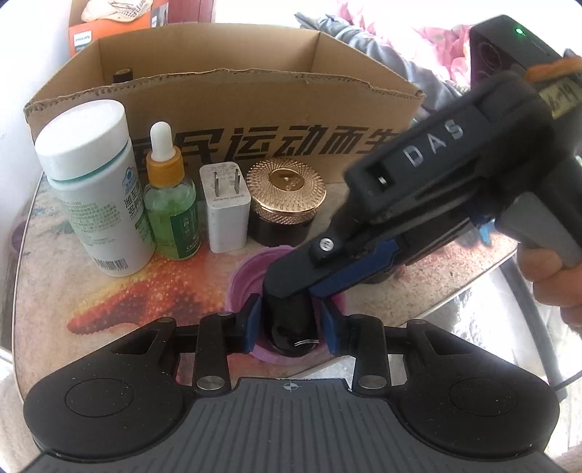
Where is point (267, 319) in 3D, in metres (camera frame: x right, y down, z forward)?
(-0.012, 0.039, 0.132)

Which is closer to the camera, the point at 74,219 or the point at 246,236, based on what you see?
the point at 74,219

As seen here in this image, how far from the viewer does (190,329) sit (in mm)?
94

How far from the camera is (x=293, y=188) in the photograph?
17.7cm

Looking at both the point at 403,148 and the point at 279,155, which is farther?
the point at 279,155

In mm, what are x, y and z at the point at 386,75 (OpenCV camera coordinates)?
(92, -161, 221)

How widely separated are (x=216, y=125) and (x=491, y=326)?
0.283 m

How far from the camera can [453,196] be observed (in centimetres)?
8.8

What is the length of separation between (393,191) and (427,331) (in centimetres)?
5.2

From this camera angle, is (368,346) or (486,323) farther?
(486,323)

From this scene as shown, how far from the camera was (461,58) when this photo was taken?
1.796ft

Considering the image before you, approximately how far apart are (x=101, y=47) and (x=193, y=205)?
27.2cm

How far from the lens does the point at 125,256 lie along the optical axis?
0.145 m

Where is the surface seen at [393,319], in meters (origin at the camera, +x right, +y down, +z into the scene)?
(0.073, 0.057, 0.182)

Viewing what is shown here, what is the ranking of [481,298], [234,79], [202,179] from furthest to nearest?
[481,298], [202,179], [234,79]

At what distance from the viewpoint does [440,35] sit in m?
0.832

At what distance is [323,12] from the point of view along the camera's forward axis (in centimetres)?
82.3

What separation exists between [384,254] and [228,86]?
12.9 cm

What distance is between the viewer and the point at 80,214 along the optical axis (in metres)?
0.106

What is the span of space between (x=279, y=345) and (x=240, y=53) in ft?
1.114

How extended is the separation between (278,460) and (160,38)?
0.373m

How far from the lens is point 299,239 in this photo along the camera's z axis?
7.81 inches

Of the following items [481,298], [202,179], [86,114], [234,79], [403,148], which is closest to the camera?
[403,148]
